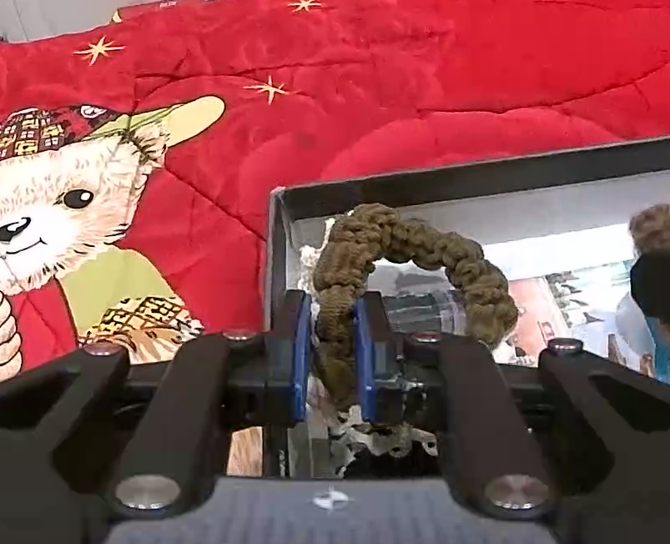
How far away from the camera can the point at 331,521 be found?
61 mm

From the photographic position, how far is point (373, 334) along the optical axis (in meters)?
0.123

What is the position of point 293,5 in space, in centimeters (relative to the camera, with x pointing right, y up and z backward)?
(-2.7, 16.8, -36.9)

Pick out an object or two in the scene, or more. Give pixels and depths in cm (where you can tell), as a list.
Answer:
- red quilt [418,70]: 31.3 cm
- black box [585,158]: 20.5 cm
- brown braided hair band [406,251]

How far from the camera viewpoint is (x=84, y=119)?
12.42 inches

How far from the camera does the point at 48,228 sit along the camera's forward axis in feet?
0.855

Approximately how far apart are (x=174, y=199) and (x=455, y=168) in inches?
5.01

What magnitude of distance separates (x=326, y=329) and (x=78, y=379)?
7.4 centimetres

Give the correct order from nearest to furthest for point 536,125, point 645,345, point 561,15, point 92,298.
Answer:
1. point 645,345
2. point 92,298
3. point 536,125
4. point 561,15

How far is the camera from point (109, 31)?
1.253 feet

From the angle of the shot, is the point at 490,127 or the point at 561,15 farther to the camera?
the point at 561,15

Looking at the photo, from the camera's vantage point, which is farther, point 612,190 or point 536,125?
point 536,125

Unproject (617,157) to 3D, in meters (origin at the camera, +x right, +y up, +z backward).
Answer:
(0.101, 0.038, -0.205)

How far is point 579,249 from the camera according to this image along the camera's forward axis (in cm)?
21.5

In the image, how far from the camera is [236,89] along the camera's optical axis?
320 millimetres

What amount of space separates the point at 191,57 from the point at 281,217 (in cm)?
18.9

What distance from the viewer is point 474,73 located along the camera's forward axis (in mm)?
307

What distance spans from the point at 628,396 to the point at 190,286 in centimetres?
17.8
